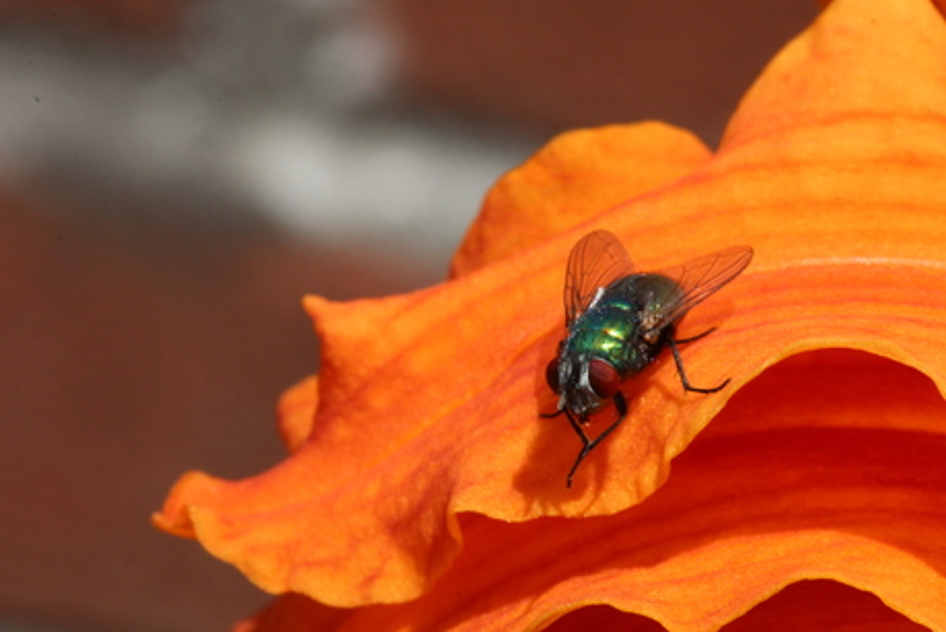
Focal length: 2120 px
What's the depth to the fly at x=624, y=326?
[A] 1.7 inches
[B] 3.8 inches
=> [B]
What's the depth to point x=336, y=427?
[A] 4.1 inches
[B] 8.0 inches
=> [A]
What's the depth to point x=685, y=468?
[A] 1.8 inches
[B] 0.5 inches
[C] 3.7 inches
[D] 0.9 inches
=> [C]
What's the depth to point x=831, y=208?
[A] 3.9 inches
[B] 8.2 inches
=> [A]
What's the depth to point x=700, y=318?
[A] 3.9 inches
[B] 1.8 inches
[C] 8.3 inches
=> [A]
